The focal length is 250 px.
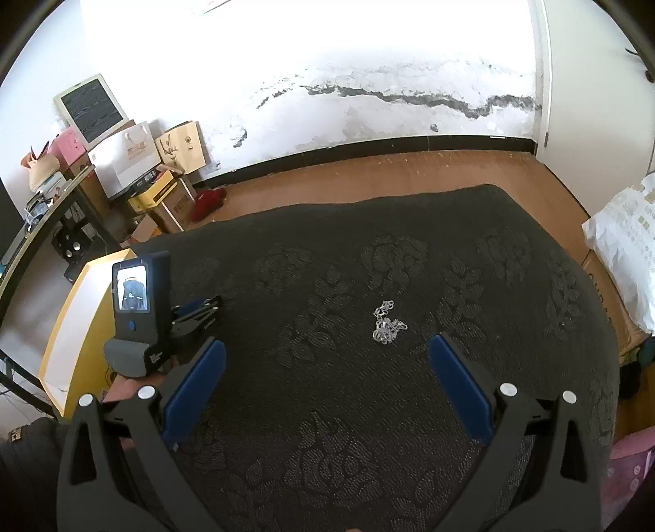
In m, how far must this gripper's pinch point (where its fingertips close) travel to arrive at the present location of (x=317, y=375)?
0.14

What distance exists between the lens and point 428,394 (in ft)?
0.67

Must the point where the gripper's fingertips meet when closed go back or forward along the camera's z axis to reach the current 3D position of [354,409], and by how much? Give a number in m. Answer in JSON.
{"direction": "forward", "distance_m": 0.085}

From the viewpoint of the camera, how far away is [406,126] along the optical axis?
4.173 feet

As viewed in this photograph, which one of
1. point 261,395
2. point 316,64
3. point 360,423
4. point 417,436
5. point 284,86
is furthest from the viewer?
point 284,86

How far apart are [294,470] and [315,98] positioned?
154.7 centimetres

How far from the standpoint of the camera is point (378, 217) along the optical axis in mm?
382

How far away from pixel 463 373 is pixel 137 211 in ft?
5.82

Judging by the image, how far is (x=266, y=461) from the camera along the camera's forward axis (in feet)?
0.63

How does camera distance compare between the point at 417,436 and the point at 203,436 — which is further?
the point at 203,436

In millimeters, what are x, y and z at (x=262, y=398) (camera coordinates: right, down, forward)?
(-73, 141, 240)

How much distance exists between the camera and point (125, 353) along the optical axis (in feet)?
0.53

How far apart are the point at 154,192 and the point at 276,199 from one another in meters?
0.74

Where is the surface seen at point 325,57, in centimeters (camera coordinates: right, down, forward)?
(-2.1, -113.8, 99.9)

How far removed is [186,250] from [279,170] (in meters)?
1.27

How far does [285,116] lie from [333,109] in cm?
29.0

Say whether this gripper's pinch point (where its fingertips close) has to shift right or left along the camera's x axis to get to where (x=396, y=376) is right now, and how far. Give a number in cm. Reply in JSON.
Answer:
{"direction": "right", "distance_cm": 6.5}

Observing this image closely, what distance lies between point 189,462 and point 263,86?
63.34 inches

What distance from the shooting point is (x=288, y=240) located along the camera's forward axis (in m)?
0.40

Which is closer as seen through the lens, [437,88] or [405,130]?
[437,88]

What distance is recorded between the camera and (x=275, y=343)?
0.28 metres

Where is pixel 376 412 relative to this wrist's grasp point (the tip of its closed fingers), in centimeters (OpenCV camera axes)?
(4.4, 9.9, 7.8)

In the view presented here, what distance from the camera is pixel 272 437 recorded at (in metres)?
0.21

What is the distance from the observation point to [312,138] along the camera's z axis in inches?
55.16

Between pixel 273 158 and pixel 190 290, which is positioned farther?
pixel 273 158

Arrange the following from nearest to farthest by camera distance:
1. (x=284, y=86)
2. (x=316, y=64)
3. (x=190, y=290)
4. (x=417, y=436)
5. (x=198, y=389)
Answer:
(x=198, y=389), (x=417, y=436), (x=190, y=290), (x=316, y=64), (x=284, y=86)

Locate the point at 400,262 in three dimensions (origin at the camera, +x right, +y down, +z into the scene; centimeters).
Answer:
(9.2, -0.8, 31.5)
